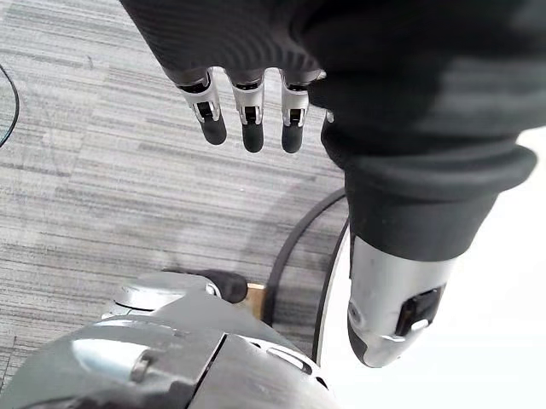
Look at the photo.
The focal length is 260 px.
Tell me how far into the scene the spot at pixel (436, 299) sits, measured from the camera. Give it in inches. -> 3.0 in.
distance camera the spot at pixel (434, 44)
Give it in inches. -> 1.7 in.
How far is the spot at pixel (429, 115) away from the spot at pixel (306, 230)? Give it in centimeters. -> 54.2 cm.
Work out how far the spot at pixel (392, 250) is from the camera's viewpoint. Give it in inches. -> 2.7 in.
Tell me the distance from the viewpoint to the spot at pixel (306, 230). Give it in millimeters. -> 585 mm.
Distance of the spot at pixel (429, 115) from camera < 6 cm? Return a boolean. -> True
